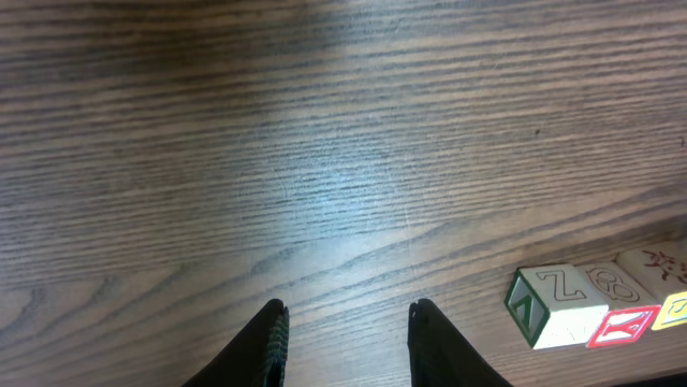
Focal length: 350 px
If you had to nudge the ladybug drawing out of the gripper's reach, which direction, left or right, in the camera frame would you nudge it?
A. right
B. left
A.

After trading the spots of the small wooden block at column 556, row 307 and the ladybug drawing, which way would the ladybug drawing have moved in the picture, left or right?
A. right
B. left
B.

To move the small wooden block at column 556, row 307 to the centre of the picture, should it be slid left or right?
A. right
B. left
B.

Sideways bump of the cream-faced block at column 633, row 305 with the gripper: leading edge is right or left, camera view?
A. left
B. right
B.

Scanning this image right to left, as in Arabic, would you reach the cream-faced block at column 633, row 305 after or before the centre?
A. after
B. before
B.

